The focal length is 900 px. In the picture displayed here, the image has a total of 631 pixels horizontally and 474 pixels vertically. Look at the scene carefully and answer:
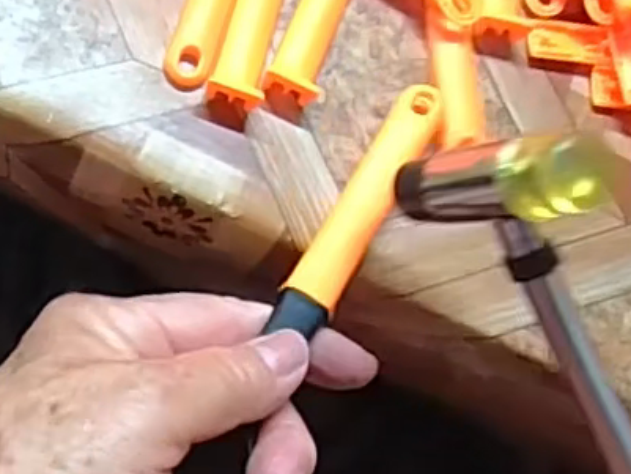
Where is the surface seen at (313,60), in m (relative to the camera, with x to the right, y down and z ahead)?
(-0.001, -0.055, 0.285)

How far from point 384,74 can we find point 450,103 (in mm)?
23

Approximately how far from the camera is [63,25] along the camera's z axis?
10.32 inches

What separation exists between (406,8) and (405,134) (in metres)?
0.049

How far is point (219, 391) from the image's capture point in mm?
222

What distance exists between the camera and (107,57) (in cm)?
26.4

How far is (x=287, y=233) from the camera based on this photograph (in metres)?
0.271

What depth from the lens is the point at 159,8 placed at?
10.74 inches

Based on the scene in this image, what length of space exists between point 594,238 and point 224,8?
0.138 m

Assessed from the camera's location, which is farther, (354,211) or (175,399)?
(354,211)

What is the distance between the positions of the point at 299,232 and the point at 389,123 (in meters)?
0.044

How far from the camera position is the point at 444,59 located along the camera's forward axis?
0.300 m

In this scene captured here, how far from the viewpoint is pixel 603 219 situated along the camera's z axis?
0.310 metres

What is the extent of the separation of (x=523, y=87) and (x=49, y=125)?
0.155 m

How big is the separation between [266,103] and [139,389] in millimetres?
108

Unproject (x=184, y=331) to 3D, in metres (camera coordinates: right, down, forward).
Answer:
(-0.035, 0.026, 0.243)

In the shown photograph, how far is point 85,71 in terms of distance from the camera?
0.857ft

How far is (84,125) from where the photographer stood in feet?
0.840

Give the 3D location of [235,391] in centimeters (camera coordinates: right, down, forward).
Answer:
(-2.0, 3.8, 22.7)

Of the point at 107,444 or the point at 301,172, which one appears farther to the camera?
the point at 301,172
